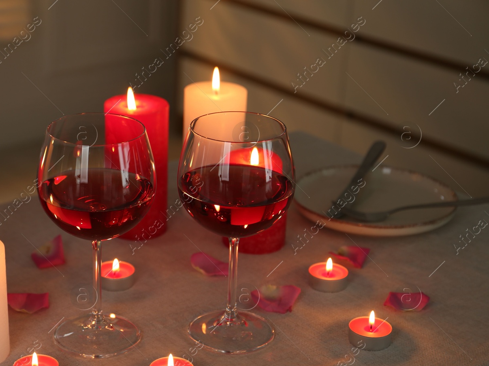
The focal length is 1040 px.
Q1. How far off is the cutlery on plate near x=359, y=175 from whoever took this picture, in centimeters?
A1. 121.3 centimeters

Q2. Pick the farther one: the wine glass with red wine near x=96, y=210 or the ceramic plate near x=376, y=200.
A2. the ceramic plate

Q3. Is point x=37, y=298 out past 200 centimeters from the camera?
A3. no

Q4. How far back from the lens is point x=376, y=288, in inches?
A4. 40.5 inches

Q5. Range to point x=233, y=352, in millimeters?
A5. 922 millimeters

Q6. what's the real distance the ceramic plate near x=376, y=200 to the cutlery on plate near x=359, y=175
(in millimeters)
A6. 41 millimeters

